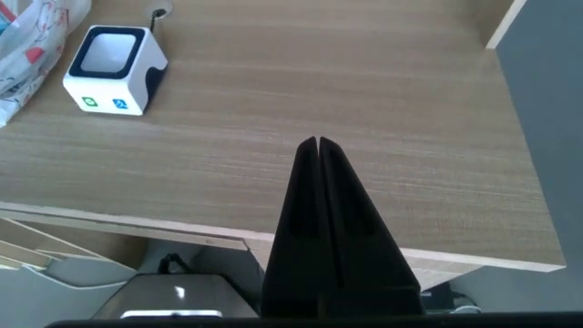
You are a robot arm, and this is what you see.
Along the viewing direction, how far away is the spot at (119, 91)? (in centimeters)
38.8cm.
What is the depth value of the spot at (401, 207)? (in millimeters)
353mm.
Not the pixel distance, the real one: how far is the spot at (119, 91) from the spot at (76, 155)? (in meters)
0.104m.
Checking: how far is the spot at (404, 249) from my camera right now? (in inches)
13.0in.
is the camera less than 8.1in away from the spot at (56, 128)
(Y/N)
N.
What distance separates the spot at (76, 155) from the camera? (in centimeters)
39.5cm.
